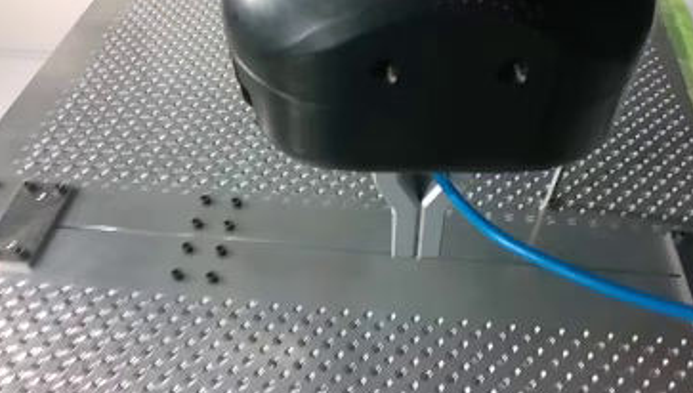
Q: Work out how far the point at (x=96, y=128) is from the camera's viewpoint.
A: It's about 65.2 centimetres away.
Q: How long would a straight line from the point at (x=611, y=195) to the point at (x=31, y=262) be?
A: About 55.0 centimetres, straight-line.
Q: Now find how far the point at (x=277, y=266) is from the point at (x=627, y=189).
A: Straight line: 36.0 centimetres.
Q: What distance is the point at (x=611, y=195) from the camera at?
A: The point at (x=611, y=195) sits about 57.6 centimetres away.
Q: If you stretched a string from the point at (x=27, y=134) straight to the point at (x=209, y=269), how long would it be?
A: About 28.6 centimetres, straight-line.
